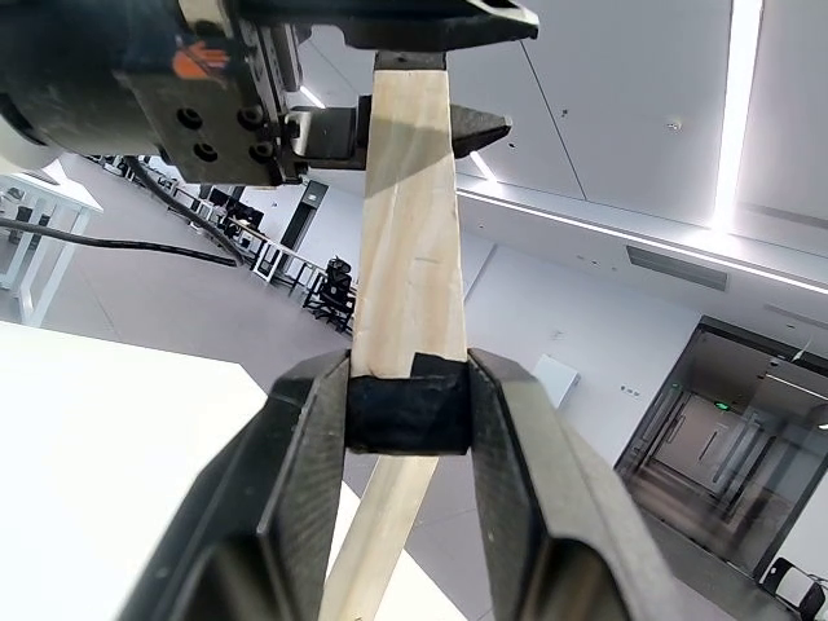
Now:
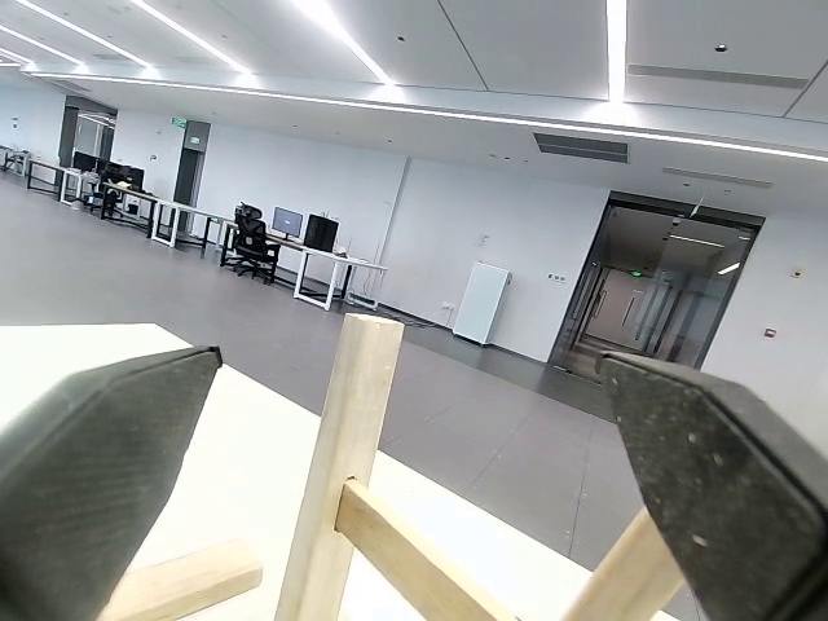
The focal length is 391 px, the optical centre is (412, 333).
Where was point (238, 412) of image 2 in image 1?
hidden
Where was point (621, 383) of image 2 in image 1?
on the gripper
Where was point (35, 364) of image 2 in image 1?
[130, 390]
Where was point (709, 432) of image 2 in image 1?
on the gripper
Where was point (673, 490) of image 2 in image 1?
on the gripper
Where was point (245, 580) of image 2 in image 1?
out of view
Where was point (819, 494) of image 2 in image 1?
on the gripper
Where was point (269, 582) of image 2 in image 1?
out of view
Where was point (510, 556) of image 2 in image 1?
out of view
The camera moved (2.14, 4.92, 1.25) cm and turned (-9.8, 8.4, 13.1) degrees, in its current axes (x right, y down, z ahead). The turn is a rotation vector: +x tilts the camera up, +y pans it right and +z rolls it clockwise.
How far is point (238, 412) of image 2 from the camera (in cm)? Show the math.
Match in image 1: hidden, so can't triangulate
Depth ≈ 53.9 cm
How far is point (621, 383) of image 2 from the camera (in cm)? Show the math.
Match in image 1: it moves with the camera, so can't triangulate
Depth ≈ 8.5 cm
